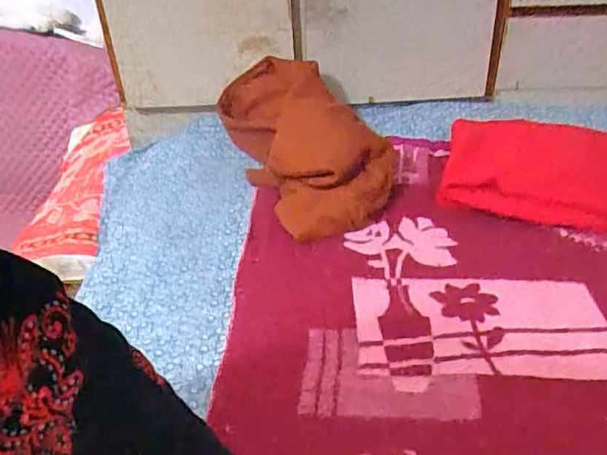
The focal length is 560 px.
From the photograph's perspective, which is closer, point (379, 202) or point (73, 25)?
point (379, 202)

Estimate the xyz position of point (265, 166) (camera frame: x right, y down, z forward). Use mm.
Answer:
(-63, -101, 938)

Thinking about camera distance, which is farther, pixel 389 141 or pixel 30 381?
pixel 389 141

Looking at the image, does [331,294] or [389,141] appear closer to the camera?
[331,294]

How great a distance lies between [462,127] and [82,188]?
766 mm

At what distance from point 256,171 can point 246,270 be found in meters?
0.23

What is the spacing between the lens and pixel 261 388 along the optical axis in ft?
1.97

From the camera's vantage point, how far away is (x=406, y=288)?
28.94 inches

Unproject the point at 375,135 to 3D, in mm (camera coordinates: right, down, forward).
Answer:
(133, -170, 1043)

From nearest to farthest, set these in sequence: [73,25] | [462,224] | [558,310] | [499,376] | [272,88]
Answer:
[499,376]
[558,310]
[462,224]
[272,88]
[73,25]

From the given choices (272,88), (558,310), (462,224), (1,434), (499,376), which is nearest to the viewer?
(1,434)

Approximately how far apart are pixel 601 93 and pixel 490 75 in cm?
19.8

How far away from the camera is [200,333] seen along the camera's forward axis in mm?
674

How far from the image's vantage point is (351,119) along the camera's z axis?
104.0cm

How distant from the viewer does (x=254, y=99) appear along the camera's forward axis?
100.5 cm

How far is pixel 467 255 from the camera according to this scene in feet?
2.59

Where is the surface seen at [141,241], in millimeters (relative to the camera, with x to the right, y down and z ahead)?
(-248, 21, 856)

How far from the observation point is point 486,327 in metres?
0.68

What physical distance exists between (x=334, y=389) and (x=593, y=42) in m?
0.80

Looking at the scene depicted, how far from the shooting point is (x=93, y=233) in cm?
105.2

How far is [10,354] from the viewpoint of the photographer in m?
0.24

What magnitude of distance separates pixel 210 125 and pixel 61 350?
82.8 centimetres

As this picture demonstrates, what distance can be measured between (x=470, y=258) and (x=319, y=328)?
25.1 centimetres
